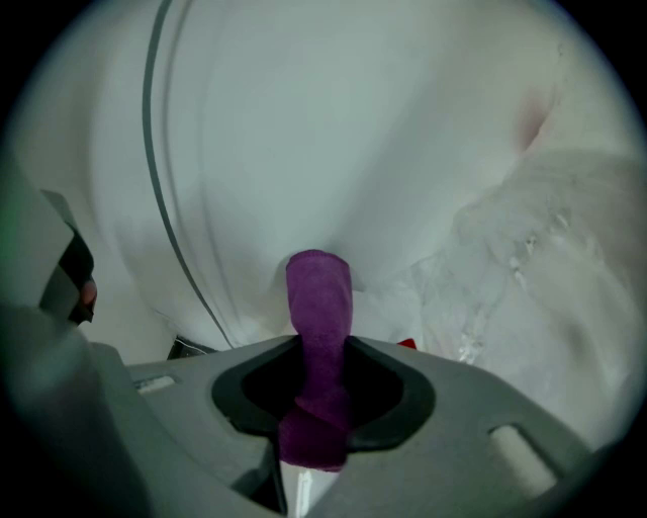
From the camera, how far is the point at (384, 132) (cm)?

7.3 centimetres

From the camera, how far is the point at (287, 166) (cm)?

9.2 centimetres

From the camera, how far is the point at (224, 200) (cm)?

11.0 centimetres

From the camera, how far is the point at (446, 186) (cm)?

8.7 centimetres

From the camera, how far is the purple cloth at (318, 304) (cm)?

9.8 centimetres

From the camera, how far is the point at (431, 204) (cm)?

9.9 centimetres

